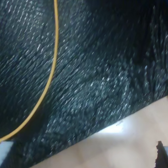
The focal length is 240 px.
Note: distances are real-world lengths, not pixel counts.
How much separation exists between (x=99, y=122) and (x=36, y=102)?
125mm

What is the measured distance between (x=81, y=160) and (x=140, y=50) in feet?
0.79

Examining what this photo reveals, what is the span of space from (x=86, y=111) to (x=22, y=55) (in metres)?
0.17

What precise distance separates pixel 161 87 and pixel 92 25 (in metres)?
0.18

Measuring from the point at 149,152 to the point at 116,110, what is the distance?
0.10 metres

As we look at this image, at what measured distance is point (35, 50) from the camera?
1.603 feet

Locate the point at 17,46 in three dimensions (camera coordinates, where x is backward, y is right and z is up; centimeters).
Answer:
(-48.9, -13.1, 7.3)

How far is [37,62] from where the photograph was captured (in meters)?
0.48

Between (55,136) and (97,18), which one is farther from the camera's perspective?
(97,18)

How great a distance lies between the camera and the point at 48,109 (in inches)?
18.22

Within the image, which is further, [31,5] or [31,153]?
[31,5]

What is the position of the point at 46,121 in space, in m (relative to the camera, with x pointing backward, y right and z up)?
(-0.458, -0.070, -0.069)

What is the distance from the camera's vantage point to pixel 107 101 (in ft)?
1.51

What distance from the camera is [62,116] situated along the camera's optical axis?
45.9 cm

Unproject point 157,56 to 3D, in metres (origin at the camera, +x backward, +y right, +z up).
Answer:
(-0.479, 0.144, 0.054)

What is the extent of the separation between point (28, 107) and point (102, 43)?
190 millimetres

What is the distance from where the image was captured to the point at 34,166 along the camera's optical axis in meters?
0.45

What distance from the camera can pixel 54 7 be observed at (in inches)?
19.75

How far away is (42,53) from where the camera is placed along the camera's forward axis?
488 millimetres

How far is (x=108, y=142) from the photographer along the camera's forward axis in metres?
0.46
